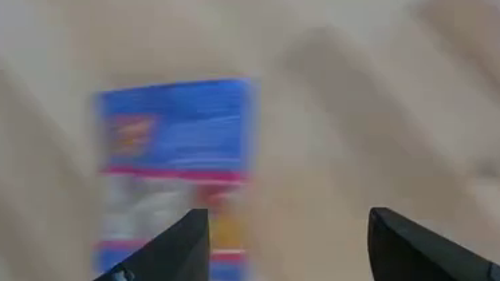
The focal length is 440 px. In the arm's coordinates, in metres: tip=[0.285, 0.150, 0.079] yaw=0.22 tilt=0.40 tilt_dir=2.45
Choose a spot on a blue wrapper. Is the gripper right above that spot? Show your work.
Blue wrapper: at (173, 174)
Where the gripper would land: (333, 191)
Gap right in the picture ~ -0.070 m
Gap up in the picture ~ 0.006 m
Picture right, in the arm's axes = (cos(yaw), sin(yaw)) = (cos(0.22), sin(0.22)) = (0.976, 0.218)
Picture up, in the arm's axes = (-sin(yaw), cos(yaw)) = (-0.218, 0.976)
Move = gap right * picture right + gap up * picture up = -0.070 * (0.976, 0.218) + 0.006 * (-0.218, 0.976) = (-0.070, -0.009) m
New position = tip + move = (0.285, 0.150) + (-0.070, -0.009) = (0.215, 0.141) m
Distance to move = sqrt((-0.070)**2 + (-0.009)**2) = 0.071 m
Lined up (within 0.02 m)? 0.071 >= 0.02, so no
